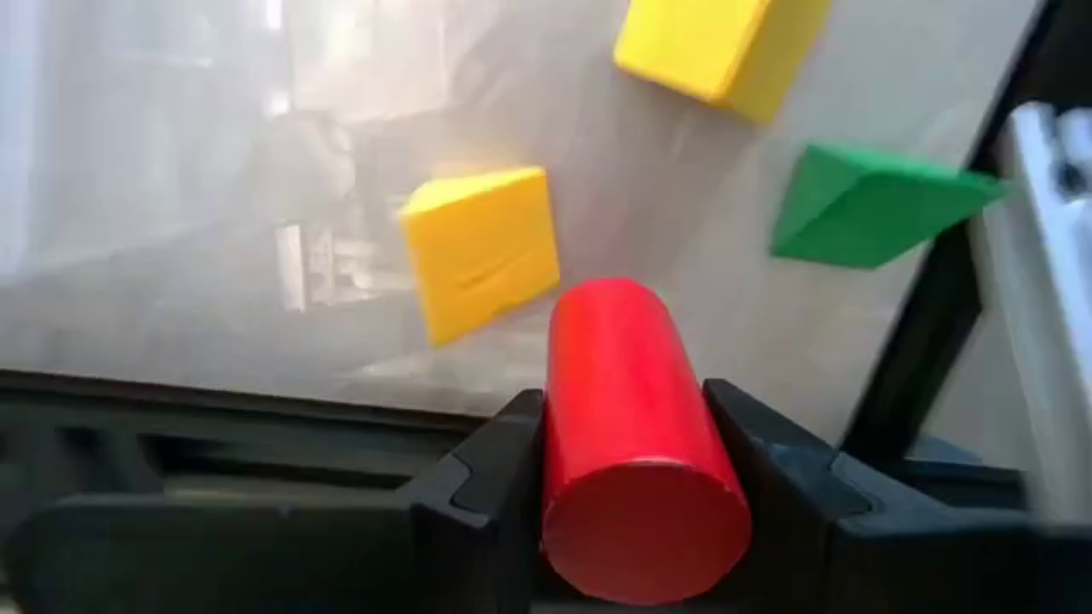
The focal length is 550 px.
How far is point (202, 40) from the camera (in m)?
0.121
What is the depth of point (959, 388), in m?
0.162
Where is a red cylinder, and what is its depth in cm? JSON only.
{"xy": [645, 514], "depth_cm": 7.5}
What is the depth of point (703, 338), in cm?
15.8
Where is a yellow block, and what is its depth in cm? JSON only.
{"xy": [475, 220], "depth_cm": 11.8}
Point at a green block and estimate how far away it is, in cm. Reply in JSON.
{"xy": [871, 203], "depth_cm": 11.7}
